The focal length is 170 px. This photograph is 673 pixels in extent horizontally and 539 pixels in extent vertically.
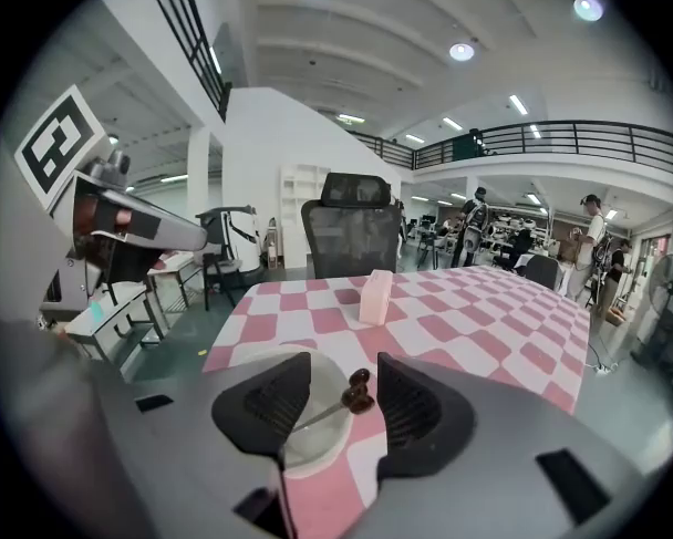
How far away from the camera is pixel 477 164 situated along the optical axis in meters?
3.577

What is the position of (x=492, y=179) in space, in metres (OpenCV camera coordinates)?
(4.975, -2.926, 3.787)

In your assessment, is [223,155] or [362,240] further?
[223,155]

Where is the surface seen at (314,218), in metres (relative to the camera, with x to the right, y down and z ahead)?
(-0.115, -0.270, 0.869)

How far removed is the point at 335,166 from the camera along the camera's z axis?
12.014ft

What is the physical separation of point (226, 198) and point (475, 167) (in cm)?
689.8

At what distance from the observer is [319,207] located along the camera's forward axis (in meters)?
0.861

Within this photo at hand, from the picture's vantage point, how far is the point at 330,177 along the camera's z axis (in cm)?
82.0

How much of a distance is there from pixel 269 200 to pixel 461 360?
4.087 metres

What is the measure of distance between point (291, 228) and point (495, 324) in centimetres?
346.9

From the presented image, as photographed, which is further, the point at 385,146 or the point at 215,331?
the point at 385,146

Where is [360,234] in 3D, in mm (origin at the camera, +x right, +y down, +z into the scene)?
(132, -197, 916)

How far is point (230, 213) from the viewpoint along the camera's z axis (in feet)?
7.032

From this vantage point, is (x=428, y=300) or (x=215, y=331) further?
(x=215, y=331)

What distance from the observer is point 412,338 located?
1.111 feet

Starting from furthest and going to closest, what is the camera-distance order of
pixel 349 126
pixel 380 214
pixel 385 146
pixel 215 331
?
1. pixel 349 126
2. pixel 385 146
3. pixel 215 331
4. pixel 380 214

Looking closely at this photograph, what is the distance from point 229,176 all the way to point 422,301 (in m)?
4.274

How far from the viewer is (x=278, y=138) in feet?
10.132

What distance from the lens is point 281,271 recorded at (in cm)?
337.9

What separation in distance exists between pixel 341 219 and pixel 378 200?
23.5cm

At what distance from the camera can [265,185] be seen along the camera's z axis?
11.070ft

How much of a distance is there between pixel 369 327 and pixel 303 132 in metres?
4.371

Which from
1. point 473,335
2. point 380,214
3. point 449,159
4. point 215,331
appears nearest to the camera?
point 473,335
